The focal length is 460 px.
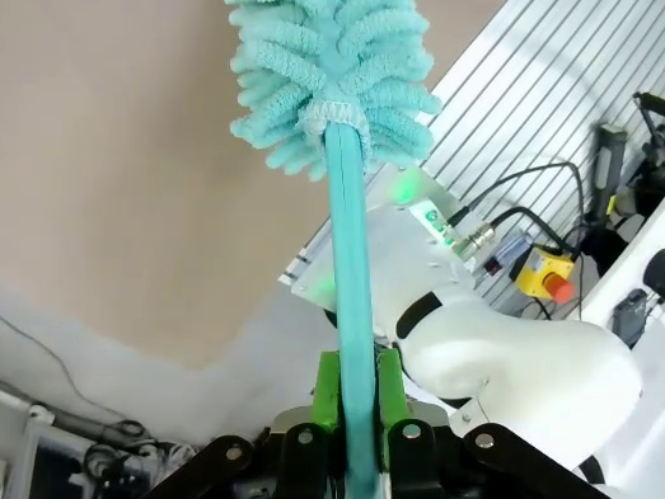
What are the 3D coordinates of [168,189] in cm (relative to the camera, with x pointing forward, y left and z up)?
(37.5, 14.0, 5.1)

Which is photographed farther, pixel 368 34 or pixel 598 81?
pixel 598 81

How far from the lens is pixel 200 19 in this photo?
1.024ft

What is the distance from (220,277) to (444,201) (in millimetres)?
333

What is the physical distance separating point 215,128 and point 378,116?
0.846 ft

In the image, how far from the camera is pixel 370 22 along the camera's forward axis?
126 millimetres

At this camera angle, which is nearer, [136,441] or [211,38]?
[211,38]

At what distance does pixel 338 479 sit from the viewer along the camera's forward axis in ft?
0.36

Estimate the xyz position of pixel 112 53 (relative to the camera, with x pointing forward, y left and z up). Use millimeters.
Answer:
(305, 169, 150)

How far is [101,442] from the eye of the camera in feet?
5.31

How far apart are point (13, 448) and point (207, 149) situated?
1998mm

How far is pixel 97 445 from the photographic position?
1577 millimetres

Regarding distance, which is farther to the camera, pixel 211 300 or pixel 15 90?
pixel 211 300

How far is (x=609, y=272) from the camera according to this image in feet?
2.20

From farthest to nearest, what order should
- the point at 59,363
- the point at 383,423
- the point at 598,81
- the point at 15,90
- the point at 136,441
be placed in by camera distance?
1. the point at 136,441
2. the point at 59,363
3. the point at 598,81
4. the point at 15,90
5. the point at 383,423

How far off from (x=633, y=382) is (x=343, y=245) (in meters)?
0.35

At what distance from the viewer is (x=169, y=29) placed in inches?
12.19

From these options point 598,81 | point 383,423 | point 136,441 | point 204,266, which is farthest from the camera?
point 136,441

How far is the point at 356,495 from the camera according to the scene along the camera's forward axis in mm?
113

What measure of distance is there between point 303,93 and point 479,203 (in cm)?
56.1

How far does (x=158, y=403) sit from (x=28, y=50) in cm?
162.5

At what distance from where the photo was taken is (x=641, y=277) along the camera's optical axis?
0.69 meters

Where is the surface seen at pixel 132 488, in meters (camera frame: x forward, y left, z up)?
(1.544, 0.791, -0.952)
